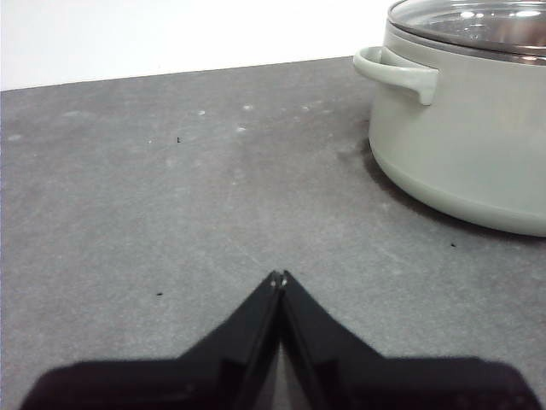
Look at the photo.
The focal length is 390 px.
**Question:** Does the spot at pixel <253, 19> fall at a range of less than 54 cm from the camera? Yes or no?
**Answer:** No.

